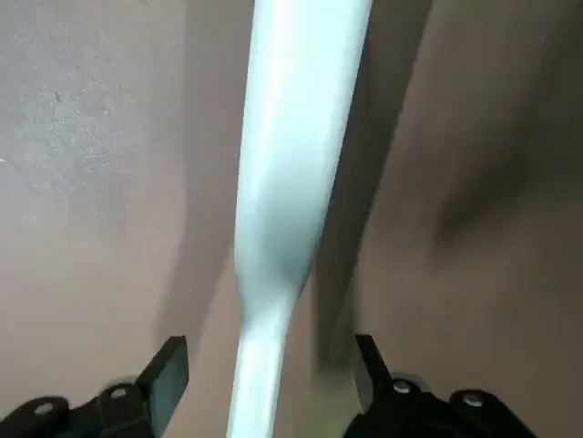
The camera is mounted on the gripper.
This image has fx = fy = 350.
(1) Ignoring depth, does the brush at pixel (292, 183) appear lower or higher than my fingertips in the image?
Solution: higher
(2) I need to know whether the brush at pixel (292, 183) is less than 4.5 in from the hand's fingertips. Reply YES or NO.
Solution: YES
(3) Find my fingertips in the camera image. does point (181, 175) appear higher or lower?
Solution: higher
